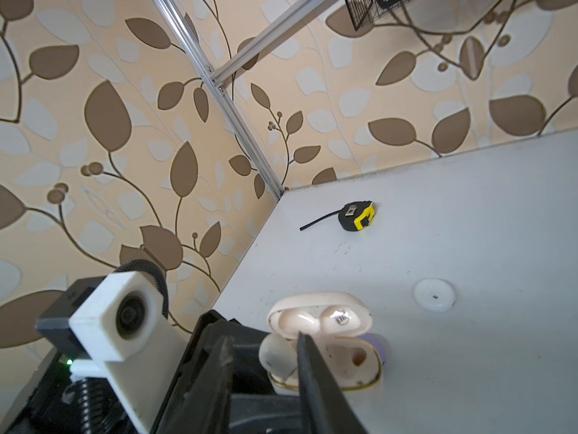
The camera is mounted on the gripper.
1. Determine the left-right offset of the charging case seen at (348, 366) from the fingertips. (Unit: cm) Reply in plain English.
Approximately 4.0 cm to the right.
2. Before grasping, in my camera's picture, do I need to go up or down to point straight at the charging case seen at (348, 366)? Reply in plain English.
Down from the camera's view.
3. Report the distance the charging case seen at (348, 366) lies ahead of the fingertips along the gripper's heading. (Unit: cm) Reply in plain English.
It's 0.9 cm.
